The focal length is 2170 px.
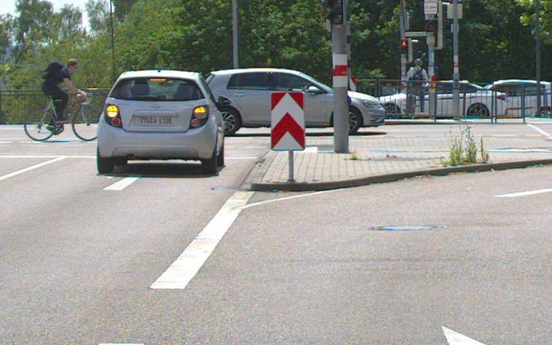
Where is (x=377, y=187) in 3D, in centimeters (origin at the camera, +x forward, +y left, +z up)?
(2737, -127, -19)

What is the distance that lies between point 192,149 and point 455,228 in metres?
10.9

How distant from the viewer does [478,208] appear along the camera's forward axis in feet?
76.8

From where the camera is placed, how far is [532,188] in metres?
27.3

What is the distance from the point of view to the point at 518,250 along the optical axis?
59.6ft

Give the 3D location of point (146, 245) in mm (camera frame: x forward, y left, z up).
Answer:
(18851, 1115, -622)

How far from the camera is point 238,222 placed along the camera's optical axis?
21.6 meters

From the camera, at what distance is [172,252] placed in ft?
59.0

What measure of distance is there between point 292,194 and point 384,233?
18.8 ft

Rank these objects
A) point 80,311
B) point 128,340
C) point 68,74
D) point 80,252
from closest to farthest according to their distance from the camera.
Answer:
point 128,340, point 80,311, point 80,252, point 68,74

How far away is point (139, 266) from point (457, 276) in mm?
2529

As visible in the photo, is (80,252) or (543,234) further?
(543,234)

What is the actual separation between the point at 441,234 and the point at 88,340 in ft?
26.6

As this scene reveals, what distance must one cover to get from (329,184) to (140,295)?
44.0ft

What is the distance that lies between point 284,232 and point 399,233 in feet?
3.59

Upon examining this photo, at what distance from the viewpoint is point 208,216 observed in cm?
2255

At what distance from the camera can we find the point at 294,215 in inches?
889

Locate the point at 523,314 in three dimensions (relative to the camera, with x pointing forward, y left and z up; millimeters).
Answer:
(13692, -1558, -891)

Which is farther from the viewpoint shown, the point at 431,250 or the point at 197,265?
the point at 431,250

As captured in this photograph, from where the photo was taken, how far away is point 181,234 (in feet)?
64.7

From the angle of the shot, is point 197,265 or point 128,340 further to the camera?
point 197,265

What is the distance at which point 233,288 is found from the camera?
15.0 m

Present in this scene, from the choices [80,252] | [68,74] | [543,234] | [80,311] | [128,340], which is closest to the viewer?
[128,340]
